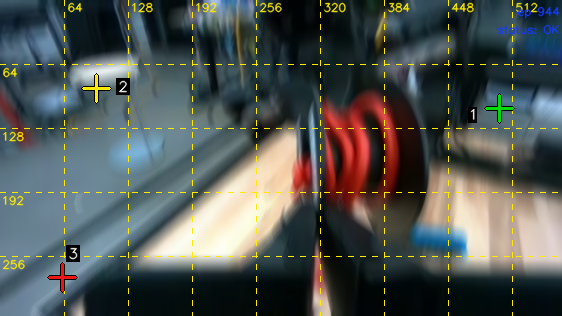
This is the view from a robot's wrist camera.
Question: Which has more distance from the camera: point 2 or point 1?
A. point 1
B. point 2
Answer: B.

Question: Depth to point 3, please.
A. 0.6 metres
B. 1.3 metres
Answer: B.

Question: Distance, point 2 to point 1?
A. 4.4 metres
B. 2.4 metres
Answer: A.

